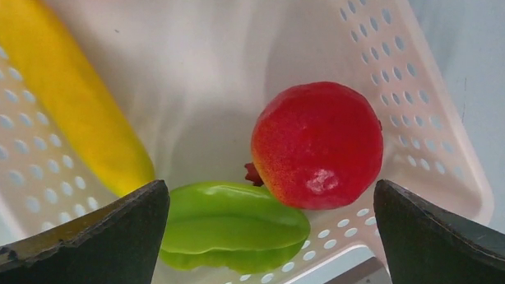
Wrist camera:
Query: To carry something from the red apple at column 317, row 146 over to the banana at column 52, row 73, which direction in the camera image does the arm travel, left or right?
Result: Left.
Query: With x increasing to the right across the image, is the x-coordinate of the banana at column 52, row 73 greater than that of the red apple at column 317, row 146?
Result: No.
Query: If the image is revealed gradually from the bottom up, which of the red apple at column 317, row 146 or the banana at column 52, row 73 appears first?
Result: The red apple.
